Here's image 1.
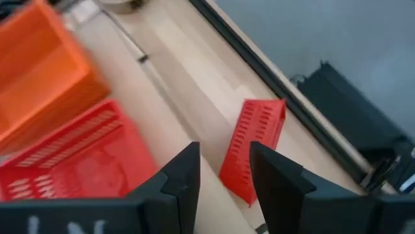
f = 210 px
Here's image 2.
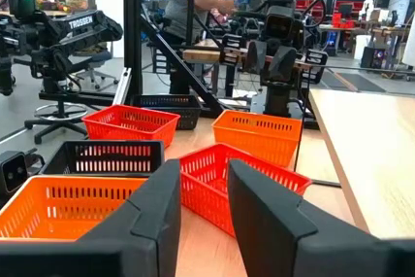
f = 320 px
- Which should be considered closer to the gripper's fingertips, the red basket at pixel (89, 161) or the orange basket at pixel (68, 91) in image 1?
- The orange basket.
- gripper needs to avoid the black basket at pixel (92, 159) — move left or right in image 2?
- Right.
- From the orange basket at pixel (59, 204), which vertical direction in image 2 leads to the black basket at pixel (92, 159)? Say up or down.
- Up.
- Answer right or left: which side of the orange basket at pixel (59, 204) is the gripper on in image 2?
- Right.
